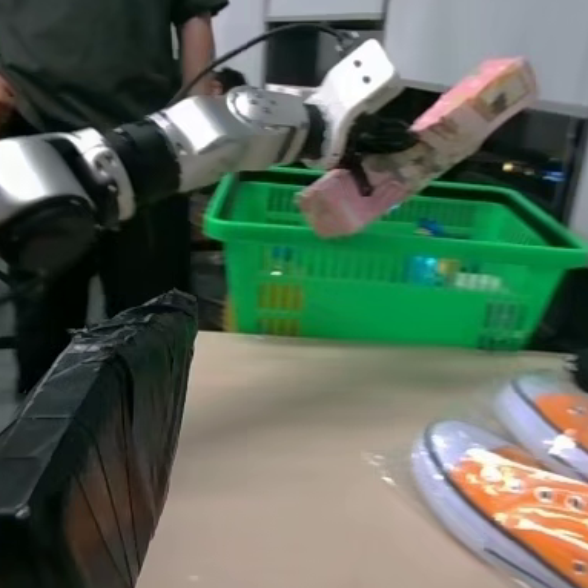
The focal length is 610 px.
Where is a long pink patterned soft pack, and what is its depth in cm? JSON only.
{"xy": [496, 92], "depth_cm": 49.6}
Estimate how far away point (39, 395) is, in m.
0.07
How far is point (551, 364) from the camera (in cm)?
64.8
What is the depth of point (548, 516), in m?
0.35
